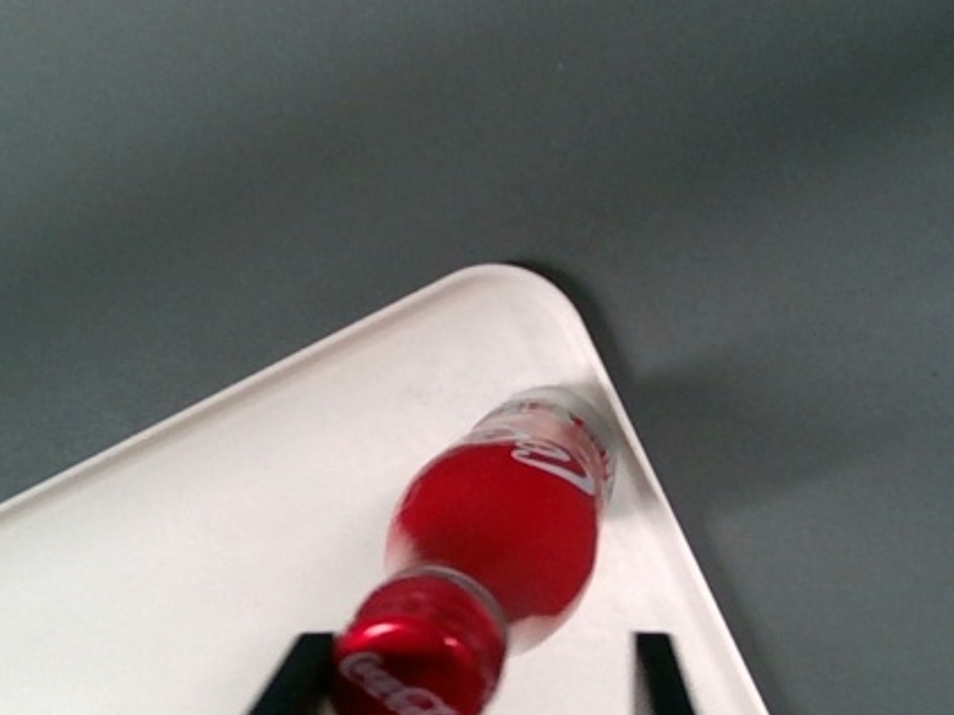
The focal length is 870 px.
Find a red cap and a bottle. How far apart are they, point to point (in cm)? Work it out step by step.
Red cap: pixel (423, 645), depth ≈ 13.3 cm
Bottle: pixel (496, 523), depth ≈ 17.9 cm
Difference across the image ≈ 1.4 cm
Depth difference = 17.9 - 13.3 = 4.6 cm
Distance = sqrt(difference across the image^2 + depth difference^2) = sqrt(1.4^2 + 4.6^2) = 4.8 cm
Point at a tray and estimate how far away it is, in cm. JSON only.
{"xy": [118, 607], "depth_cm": 34.5}
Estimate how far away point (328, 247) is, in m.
0.321
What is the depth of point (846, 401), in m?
0.304
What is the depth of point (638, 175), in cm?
30.5
